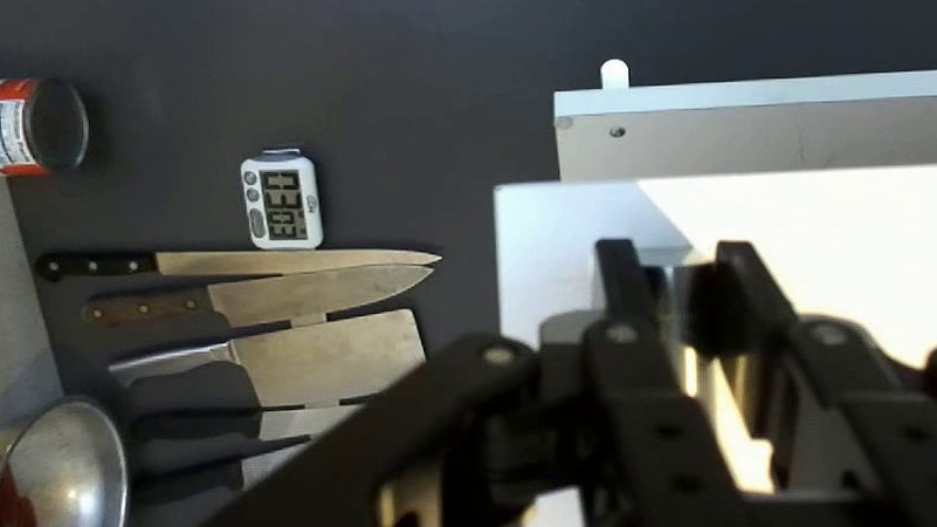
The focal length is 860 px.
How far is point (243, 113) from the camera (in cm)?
72.4
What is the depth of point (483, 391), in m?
0.111
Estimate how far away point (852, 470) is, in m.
0.097
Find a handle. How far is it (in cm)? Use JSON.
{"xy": [60, 266], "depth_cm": 77.7}
